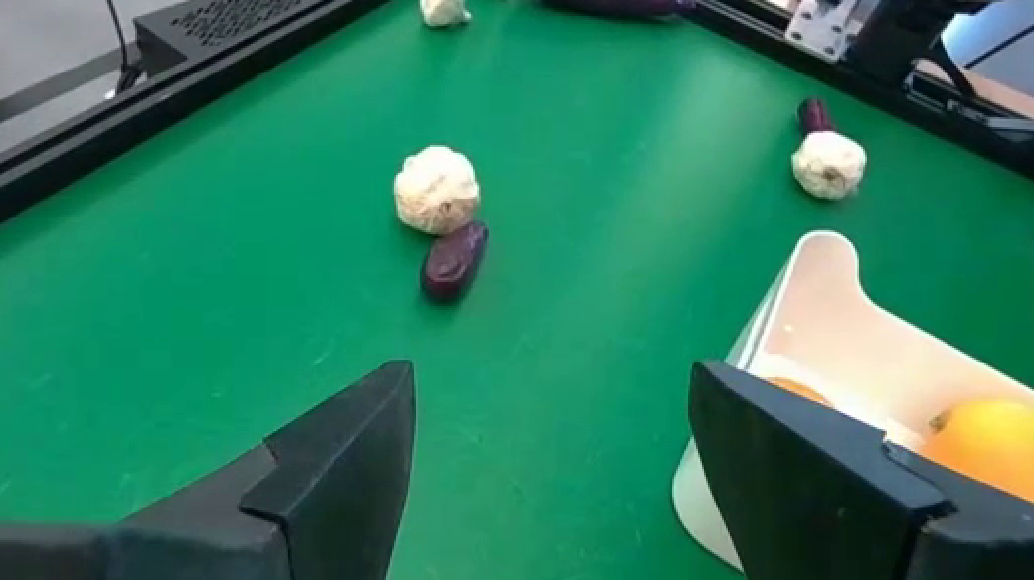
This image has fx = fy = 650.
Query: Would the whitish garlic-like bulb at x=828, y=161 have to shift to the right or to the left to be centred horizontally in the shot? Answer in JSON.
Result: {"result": "left"}
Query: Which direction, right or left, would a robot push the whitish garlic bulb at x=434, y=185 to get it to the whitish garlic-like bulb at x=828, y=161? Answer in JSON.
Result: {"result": "right"}
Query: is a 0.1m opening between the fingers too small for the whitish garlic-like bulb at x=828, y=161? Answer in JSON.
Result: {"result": false}
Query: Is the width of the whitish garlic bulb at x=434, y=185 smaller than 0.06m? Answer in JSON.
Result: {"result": true}
